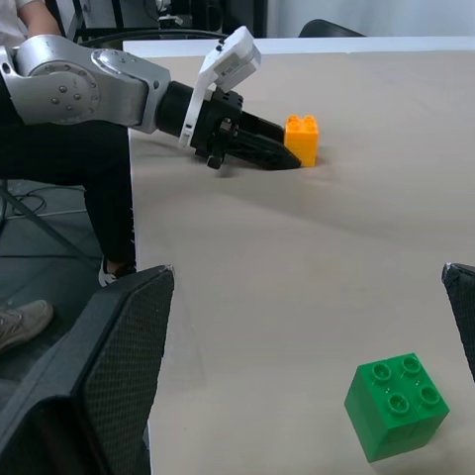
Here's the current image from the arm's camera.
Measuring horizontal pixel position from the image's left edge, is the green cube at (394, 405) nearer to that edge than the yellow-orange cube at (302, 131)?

No.

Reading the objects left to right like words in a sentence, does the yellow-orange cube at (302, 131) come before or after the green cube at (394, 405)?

Before.

